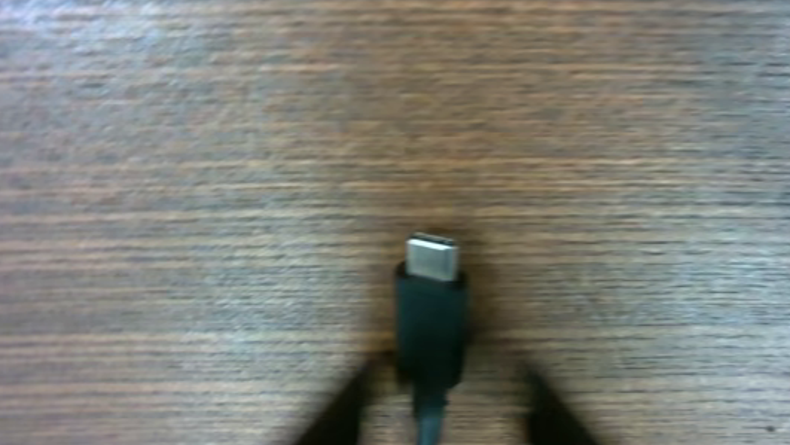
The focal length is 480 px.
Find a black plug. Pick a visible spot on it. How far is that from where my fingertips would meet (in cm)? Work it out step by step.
Where the fingertips would meet: at (446, 386), depth ~ 9.5 cm
Black plug: at (430, 279), depth ~ 8.3 cm
Forward = object depth - fingertip depth = 8.3 - 9.5 = -1.2 cm
Right of the fingertips ~ -0.3 cm
Down from the fingertips ~ -2.3 cm
Distance = sqrt(forward**2 + right**2 + down**2) = sqrt((-1.2)**2 + (-0.3)**2 + (-2.3)**2) = 2.6 cm
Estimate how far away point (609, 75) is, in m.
0.071
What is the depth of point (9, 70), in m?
0.071
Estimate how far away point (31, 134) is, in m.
0.075
